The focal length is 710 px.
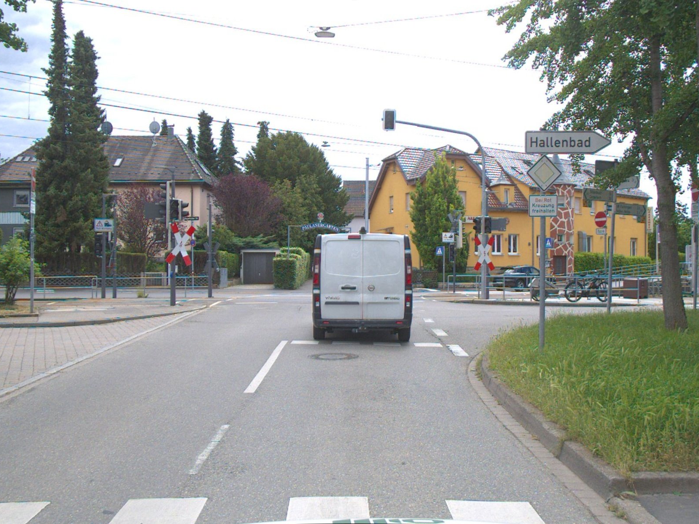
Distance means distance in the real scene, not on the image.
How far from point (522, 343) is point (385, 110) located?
50.0 feet

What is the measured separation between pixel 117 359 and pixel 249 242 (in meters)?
40.3

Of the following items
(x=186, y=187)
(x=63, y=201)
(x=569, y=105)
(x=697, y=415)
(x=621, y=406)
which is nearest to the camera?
(x=697, y=415)

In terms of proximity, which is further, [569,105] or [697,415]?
[569,105]

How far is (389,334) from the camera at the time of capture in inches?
569

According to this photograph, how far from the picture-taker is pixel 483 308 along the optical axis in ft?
75.1

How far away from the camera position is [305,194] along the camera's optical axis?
62.7 meters

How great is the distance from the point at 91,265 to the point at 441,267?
25024 millimetres

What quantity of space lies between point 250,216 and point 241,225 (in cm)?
130

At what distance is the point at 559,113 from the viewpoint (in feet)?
51.7

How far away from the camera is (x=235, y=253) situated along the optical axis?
4991cm

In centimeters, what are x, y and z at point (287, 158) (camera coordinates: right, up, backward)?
(-563, 900, -6414)

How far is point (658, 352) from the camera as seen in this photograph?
804 cm

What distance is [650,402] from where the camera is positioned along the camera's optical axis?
5023 mm

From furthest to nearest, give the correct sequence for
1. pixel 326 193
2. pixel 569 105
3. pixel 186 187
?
pixel 326 193
pixel 186 187
pixel 569 105

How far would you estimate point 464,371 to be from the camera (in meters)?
9.72

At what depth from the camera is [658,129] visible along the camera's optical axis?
11.6 meters

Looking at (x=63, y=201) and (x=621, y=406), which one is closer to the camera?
(x=621, y=406)

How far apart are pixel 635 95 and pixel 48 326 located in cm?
1379

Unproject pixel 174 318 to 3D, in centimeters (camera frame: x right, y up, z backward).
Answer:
(-465, -142, -1872)

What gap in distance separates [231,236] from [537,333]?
3860 cm

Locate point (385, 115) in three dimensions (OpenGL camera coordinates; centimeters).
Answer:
(129, 494, -2488)

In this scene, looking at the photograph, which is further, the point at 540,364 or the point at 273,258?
the point at 273,258
